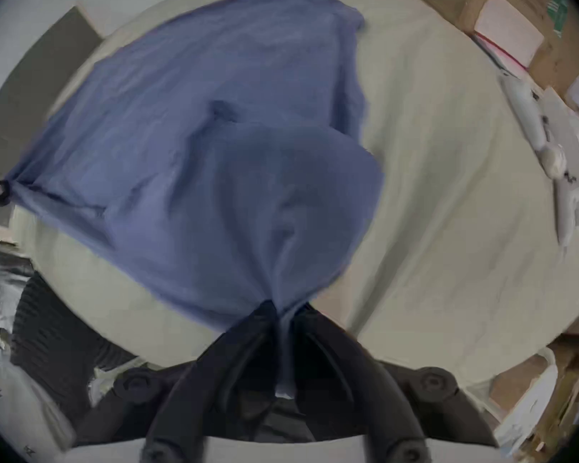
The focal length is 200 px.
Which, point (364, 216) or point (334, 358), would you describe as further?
point (364, 216)

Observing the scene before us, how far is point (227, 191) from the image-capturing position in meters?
0.134

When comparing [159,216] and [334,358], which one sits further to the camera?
[159,216]

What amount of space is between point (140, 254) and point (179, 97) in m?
0.135

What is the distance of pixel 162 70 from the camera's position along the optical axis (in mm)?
124

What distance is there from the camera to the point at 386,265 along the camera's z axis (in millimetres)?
131

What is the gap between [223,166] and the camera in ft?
0.435

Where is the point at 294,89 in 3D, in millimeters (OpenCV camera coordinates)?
(4, -107, 130)

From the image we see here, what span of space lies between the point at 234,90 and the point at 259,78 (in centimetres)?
2.2

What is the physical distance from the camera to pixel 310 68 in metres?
0.130

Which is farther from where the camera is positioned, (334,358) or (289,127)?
(289,127)

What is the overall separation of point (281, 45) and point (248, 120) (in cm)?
8.3

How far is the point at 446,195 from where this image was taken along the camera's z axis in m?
0.125

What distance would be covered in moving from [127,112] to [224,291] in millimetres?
186

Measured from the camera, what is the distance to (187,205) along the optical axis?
13.4 cm

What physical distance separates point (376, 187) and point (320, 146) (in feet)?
0.159

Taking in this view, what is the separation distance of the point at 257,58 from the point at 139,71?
0.123 meters

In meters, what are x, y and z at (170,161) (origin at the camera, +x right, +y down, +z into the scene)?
(-0.091, -0.052, 0.131)

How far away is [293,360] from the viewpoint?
85 millimetres

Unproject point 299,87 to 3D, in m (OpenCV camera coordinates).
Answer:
(0.008, -0.110, 0.130)

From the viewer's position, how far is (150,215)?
0.429ft
